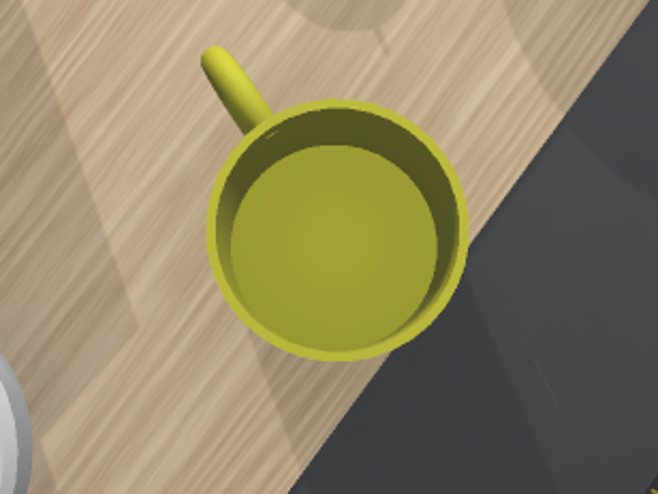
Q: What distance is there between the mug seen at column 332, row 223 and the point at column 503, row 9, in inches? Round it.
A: Approx. 4in.
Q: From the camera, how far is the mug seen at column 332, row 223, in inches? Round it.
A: Approx. 21in.
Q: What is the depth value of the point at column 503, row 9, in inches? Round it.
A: Approx. 21in.
